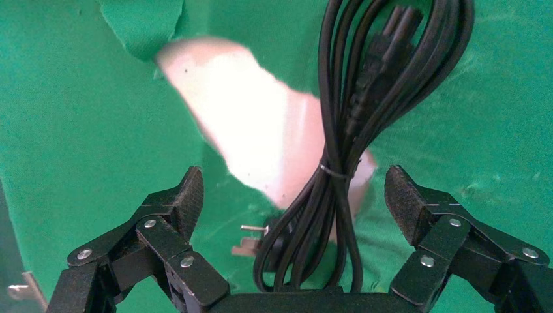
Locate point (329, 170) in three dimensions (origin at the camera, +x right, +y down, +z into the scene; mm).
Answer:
(33, 8, 161)

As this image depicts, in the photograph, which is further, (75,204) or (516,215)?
(75,204)

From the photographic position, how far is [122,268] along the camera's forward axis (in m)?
0.097

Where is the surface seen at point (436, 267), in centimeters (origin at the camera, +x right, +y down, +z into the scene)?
(4.7, 3.2, 8.2)

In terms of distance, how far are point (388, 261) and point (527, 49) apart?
14.2 centimetres

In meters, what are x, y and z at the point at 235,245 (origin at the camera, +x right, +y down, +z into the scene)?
(-0.031, 0.074, 0.231)

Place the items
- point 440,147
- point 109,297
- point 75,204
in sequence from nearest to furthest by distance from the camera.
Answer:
point 109,297, point 440,147, point 75,204

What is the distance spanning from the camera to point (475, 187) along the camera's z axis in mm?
162

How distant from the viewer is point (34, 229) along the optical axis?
0.952 ft

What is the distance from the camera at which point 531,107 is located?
14.2cm

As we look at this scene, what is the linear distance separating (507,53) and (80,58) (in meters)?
0.266

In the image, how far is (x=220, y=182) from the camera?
21.3cm

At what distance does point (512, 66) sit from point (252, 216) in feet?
0.579

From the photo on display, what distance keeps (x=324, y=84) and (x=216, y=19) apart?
0.256 feet

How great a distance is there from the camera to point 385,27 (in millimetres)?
139

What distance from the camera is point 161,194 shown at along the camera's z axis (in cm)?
12.9

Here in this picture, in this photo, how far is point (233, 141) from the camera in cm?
19.7

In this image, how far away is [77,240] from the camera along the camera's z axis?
0.279 m

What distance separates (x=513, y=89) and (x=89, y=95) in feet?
0.891

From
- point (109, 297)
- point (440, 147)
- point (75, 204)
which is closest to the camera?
point (109, 297)

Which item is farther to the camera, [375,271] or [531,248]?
[375,271]

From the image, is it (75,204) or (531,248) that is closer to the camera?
(531,248)

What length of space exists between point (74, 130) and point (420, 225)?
0.854 feet
